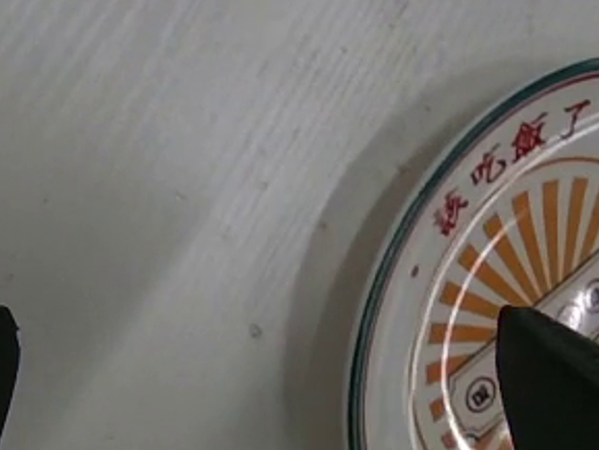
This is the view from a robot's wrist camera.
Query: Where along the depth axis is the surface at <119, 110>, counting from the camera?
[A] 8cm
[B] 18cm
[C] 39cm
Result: [B] 18cm
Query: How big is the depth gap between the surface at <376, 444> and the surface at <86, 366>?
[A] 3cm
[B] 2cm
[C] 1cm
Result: [A] 3cm
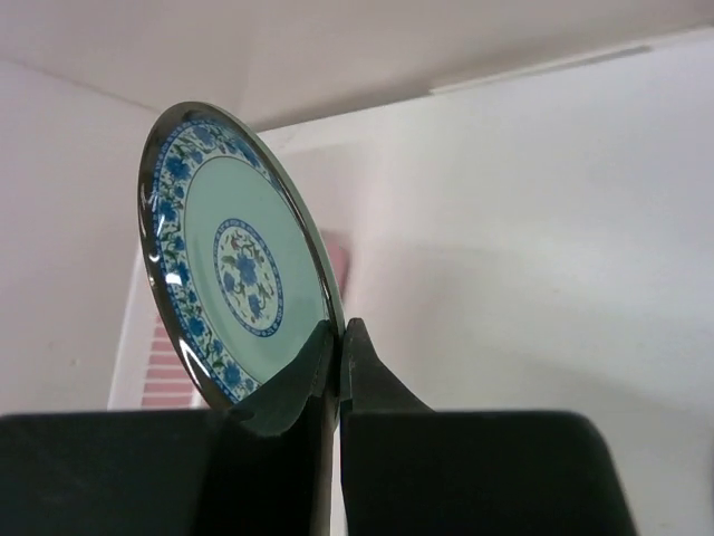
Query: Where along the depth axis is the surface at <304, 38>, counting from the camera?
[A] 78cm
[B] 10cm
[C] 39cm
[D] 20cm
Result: [C] 39cm
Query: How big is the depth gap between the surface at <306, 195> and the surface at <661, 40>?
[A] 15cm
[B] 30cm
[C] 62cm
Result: [B] 30cm
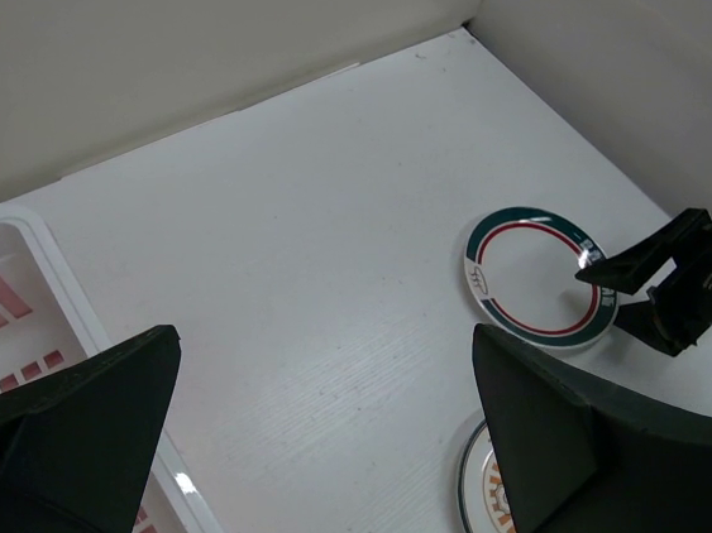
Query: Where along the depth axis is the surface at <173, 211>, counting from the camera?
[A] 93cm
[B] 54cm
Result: [B] 54cm
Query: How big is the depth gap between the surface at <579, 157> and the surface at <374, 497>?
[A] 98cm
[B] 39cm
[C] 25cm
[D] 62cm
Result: [C] 25cm
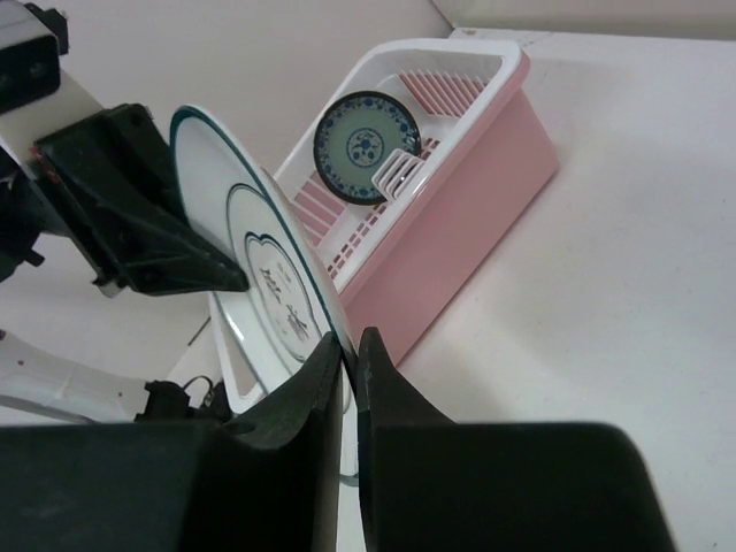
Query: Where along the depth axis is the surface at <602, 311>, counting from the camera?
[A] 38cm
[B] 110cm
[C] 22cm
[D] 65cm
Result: [A] 38cm
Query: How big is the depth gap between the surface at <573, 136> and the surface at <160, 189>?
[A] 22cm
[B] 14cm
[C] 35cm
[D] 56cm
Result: [A] 22cm
